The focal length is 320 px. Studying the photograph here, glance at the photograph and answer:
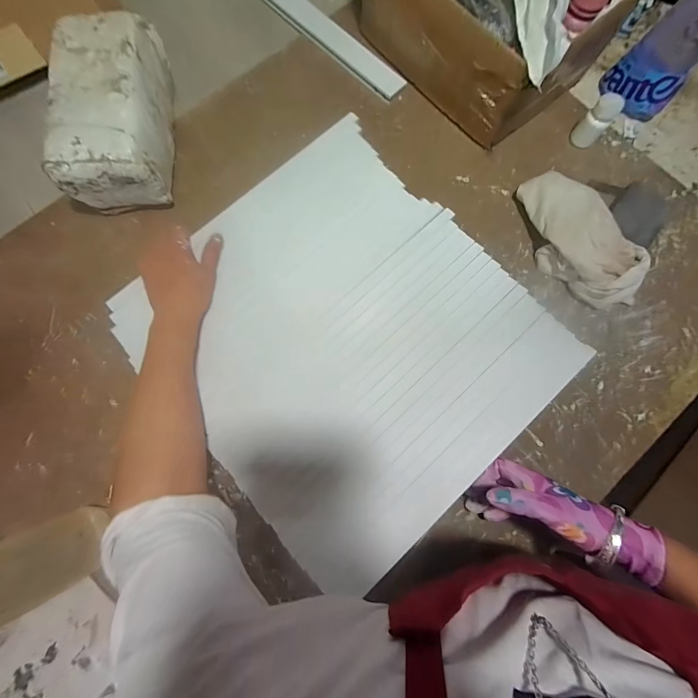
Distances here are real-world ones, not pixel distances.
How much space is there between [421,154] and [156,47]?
40.8 centimetres

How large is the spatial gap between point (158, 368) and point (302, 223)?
26.1 cm

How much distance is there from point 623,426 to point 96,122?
764mm

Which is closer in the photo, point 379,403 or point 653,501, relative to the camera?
point 379,403

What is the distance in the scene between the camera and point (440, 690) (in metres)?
0.187

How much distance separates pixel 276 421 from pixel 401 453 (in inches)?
6.09

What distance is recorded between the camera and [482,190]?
49.8 centimetres

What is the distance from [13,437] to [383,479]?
0.485m

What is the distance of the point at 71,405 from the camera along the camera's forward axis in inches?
16.83

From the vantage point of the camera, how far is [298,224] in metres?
0.441

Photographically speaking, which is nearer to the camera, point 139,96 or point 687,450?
point 139,96

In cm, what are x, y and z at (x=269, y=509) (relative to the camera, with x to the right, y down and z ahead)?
(-9.1, 18.5, 36.7)

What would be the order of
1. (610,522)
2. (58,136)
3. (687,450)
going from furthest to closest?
1. (687,450)
2. (58,136)
3. (610,522)

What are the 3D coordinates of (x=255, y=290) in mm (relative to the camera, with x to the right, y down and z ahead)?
(-123, -77, 418)

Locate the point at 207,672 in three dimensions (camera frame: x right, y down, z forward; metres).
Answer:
(-0.077, 0.177, 0.175)

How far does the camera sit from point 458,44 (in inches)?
16.58

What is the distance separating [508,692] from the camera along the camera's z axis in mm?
188

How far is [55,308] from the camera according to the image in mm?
456

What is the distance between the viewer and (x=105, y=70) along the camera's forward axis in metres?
0.390

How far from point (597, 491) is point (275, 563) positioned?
41.8 centimetres

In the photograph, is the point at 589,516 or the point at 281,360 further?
the point at 281,360

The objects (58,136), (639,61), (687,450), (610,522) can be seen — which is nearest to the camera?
(610,522)

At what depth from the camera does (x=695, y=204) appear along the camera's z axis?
0.510 metres
